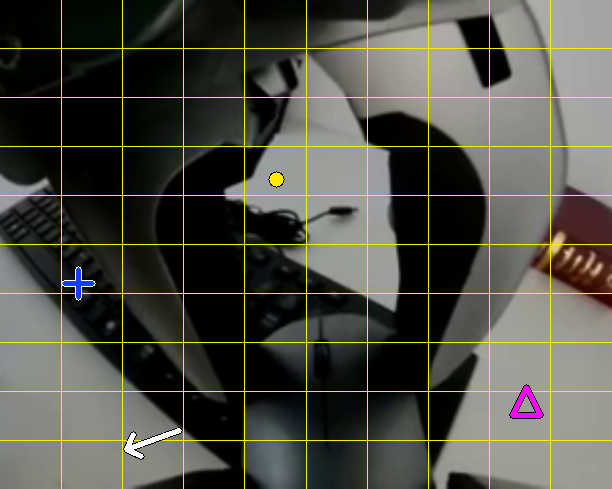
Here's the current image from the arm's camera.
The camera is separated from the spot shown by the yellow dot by 36.2 centimeters.
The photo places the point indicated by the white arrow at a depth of 13.0 centimeters.
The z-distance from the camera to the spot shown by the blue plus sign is 19.6 centimeters.
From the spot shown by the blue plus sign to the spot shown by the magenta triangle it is 30.4 centimeters.
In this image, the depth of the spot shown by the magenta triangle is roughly 16.3 centimeters.
